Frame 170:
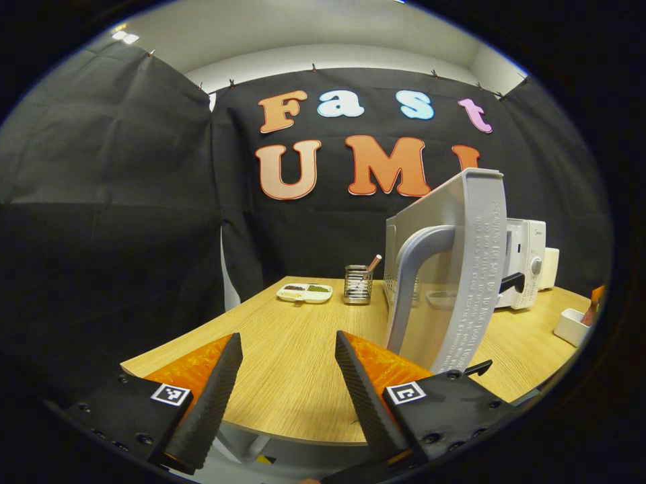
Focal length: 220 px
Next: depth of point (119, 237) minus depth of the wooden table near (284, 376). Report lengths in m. 0.199 meters.
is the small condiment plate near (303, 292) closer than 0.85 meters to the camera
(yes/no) Yes.
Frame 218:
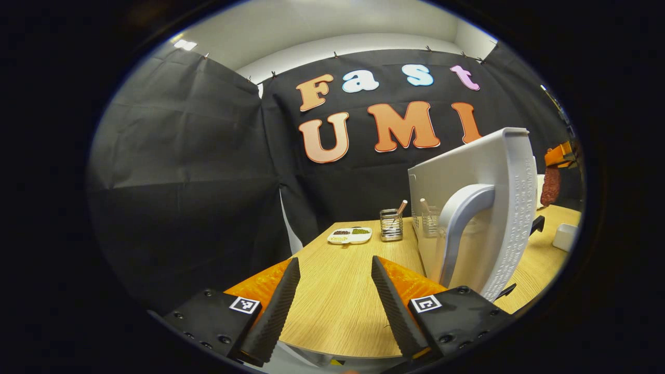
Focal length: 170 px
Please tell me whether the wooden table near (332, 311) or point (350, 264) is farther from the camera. Point (350, 264).
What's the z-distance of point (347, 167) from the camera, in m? 0.929 meters.
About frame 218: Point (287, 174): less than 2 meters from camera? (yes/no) Yes.
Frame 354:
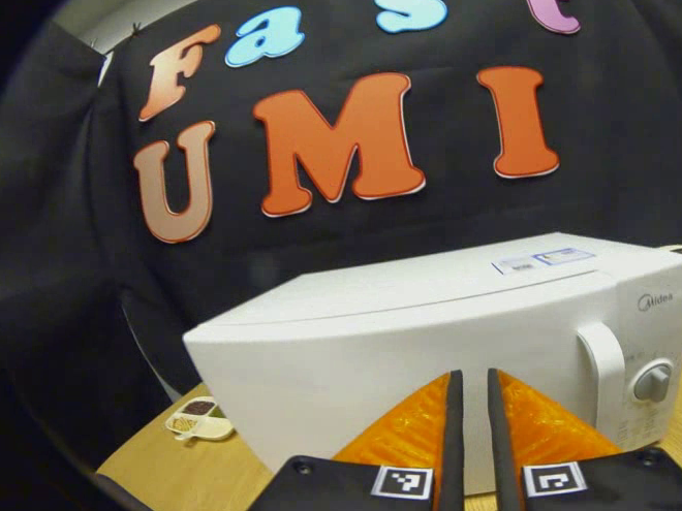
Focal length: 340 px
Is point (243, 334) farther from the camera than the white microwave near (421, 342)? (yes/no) Yes.
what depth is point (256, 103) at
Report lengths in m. 0.716 meters.
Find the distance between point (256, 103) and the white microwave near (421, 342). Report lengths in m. 0.752 meters.
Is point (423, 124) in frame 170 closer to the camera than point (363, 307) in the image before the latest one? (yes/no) No.
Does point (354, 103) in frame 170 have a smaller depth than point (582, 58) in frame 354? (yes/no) No.
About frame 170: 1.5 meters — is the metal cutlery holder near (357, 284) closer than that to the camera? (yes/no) Yes.
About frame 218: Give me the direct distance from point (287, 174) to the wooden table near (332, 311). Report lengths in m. 0.957 meters.
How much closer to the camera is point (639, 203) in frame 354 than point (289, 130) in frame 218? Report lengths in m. 0.496 meters.
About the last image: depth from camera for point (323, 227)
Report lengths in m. 0.729 meters.
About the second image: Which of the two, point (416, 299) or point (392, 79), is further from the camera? Point (392, 79).
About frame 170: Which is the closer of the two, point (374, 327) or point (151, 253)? Point (374, 327).
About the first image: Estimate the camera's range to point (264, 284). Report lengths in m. 1.112 meters.
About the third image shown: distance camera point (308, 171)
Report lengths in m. 0.715 meters.
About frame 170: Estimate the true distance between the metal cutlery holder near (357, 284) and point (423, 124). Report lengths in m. 0.919 meters.
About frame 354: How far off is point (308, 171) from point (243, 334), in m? 0.554 meters.
